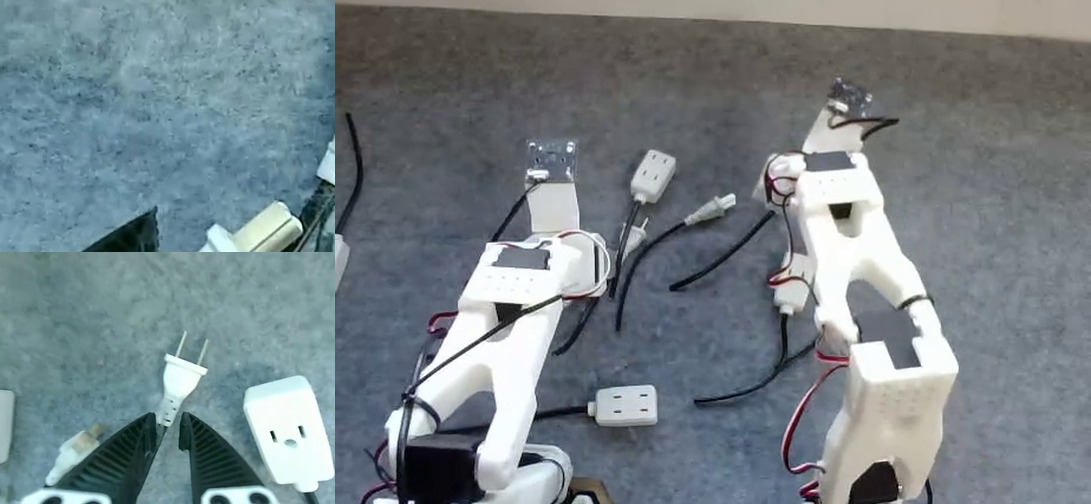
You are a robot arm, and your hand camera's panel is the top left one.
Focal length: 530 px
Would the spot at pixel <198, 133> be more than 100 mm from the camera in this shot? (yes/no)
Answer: Yes
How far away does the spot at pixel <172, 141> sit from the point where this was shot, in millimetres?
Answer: 168 mm
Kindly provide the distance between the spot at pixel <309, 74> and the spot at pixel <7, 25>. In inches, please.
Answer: 3.8 in
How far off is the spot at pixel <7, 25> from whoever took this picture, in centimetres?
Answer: 17.2 cm
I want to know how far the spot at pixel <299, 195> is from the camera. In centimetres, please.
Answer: 16.6 cm
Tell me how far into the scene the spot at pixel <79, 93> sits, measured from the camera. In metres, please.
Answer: 0.169 m
